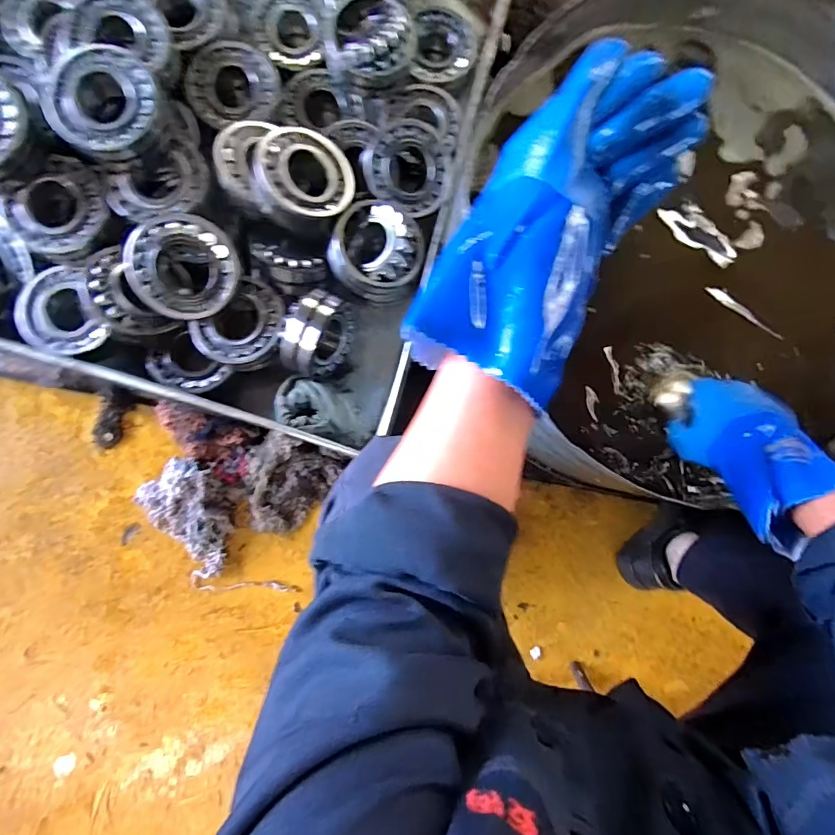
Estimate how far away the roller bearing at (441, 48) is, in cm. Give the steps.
Edge pixels: (445, 4), (445, 84)
Actual size ≈ 11.0 cm
Apparent size = 84 - 4 = 80 px
Focal length ≈ 460 px
Depth = focal length × actual size / apparent size = 460 × 11.0 / 80 = 63.2 cm
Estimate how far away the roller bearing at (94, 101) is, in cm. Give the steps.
Edge pixels: (40, 101), (163, 101)
Actual size ≈ 13.0 cm
Apparent size = 163 - 40 = 123 px
Depth = focal length × actual size / apparent size = 460 × 13.0 / 123 = 48.6 cm
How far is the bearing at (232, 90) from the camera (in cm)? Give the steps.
Edge pixels: (183, 84), (281, 84)
Actual size ≈ 12.3 cm
Apparent size = 281 - 183 = 98 px
Depth = focal length × actual size / apparent size = 460 × 12.3 / 98 = 57.7 cm
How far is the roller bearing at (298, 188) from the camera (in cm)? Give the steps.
Edge pixels: (303, 127), (303, 234)
Actual size ≈ 12.8 cm
Apparent size = 234 - 127 = 107 px
Depth = focal length × actual size / apparent size = 460 × 12.8 / 107 = 55.0 cm
